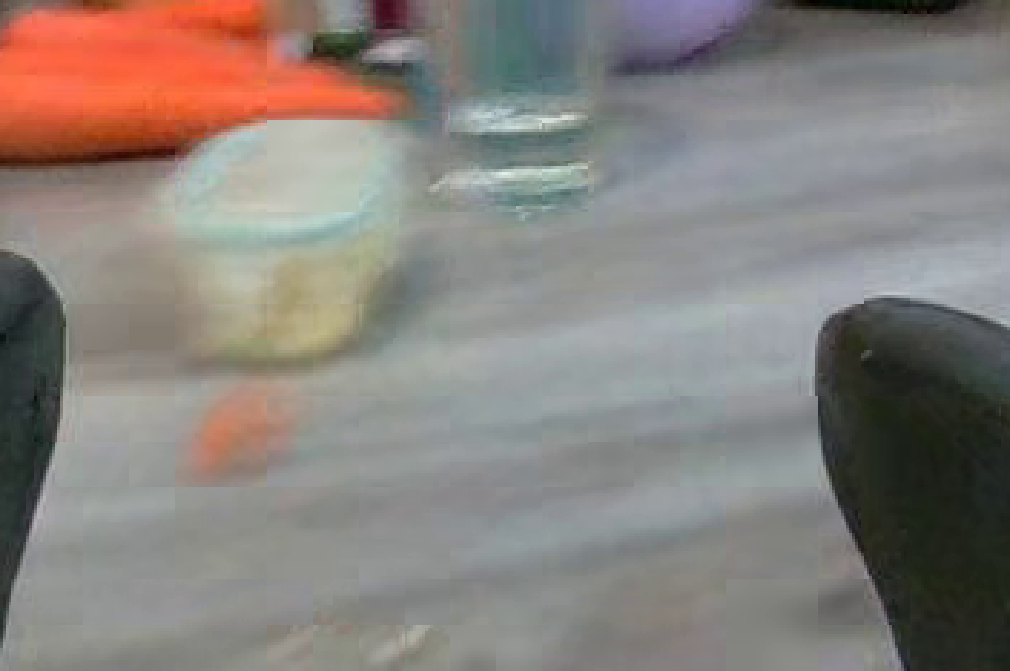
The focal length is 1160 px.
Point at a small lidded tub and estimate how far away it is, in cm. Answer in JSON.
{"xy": [279, 236], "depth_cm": 30.4}
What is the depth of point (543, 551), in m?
0.245
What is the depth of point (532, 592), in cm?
23.4
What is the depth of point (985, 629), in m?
0.078
